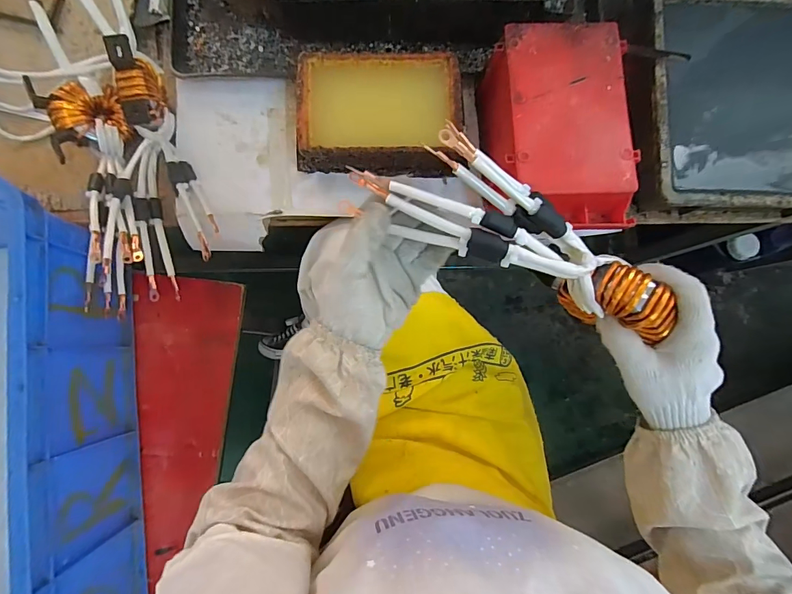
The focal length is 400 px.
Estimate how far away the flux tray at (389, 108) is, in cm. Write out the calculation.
Edges: (296, 114), (462, 114)
Actual span ≈ 21.7 cm
Span in pixels = 462 - 296 = 166 px
Distance from the camera = focal length · actual span / span in pixels = 400 · 21.7 / 166 = 52.3 cm
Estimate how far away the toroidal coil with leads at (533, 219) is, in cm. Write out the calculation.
Edges: (423, 146), (669, 332)
Actual span ≈ 25.3 cm
Span in pixels = √((669 - 423)² + (332 - 146)²) = 308 px
Distance from the camera = focal length · actual span / span in pixels = 400 · 25.3 / 308 = 32.9 cm
